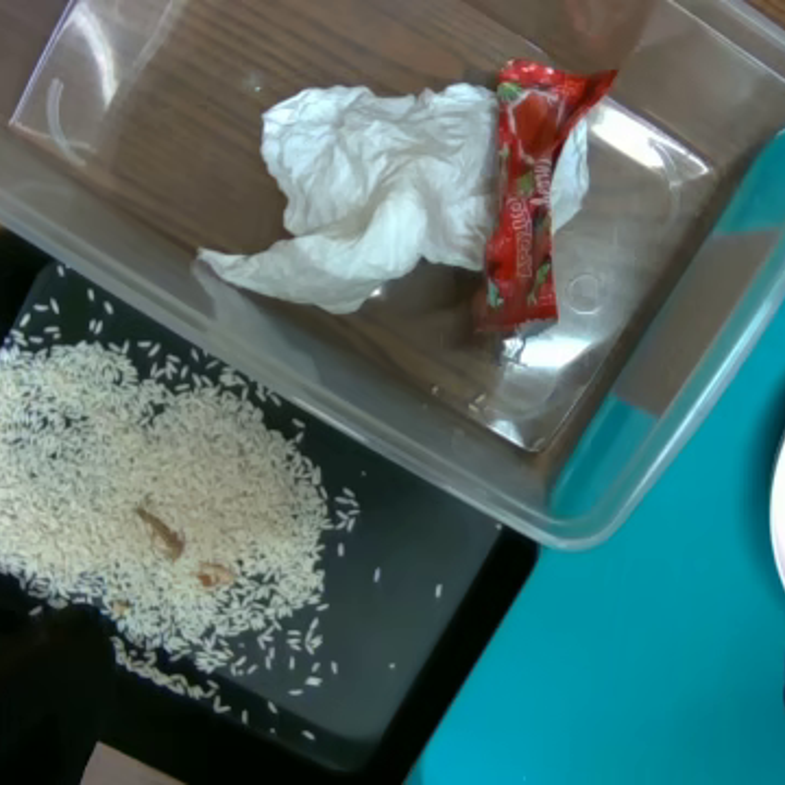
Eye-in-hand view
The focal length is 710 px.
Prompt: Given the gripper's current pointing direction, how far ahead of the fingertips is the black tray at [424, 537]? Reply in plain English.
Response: Along the tool axis, the black tray at [424, 537] sits beyond the tool tip by 21 cm.

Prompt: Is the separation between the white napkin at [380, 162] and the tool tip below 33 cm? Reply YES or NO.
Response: YES.

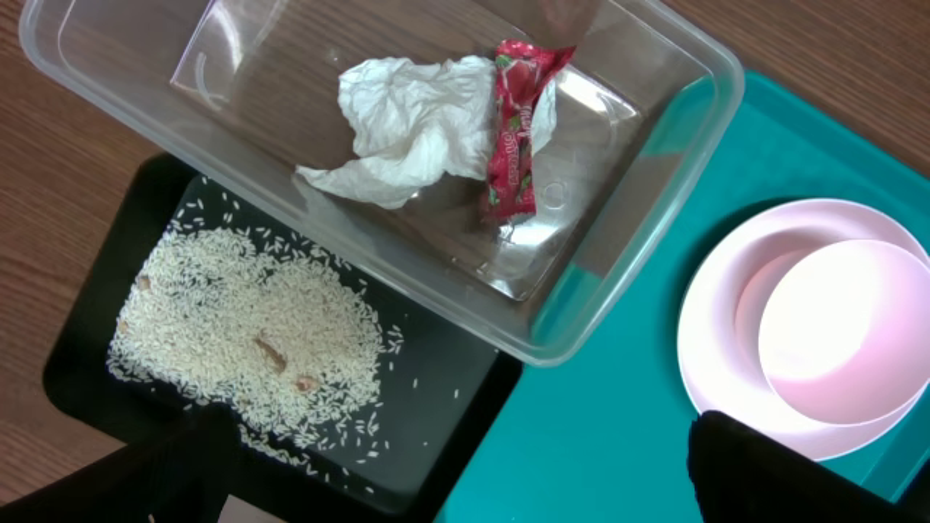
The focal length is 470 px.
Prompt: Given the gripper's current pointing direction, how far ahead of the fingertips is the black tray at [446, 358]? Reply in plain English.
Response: Along the tool axis, the black tray at [446, 358] sits beyond the tool tip by 21 cm.

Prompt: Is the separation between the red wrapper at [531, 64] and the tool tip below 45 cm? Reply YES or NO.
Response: YES.

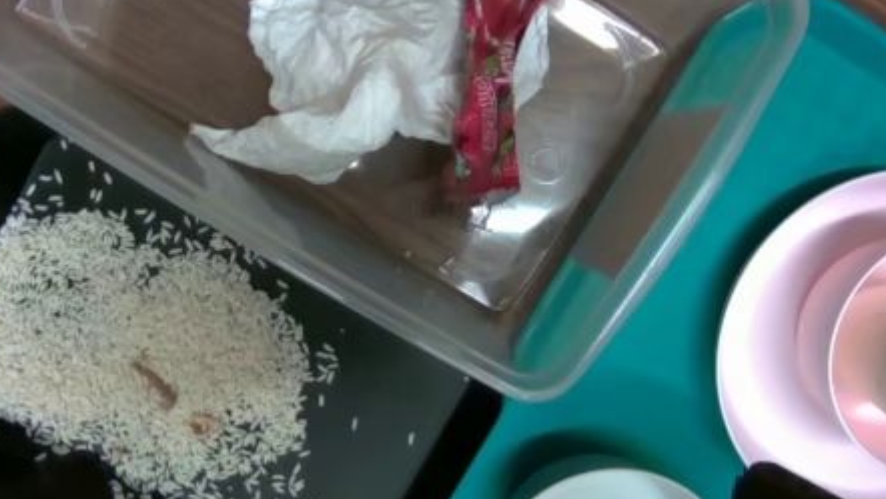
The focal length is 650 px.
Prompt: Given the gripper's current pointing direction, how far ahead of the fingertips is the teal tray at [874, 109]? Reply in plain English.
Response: Along the tool axis, the teal tray at [874, 109] sits beyond the tool tip by 26 cm.

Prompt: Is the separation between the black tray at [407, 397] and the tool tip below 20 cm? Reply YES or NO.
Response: NO.

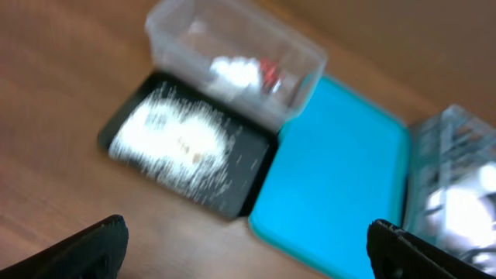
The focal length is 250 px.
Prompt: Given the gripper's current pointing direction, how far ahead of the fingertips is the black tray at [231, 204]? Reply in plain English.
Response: Along the tool axis, the black tray sits beyond the tool tip by 27 cm.

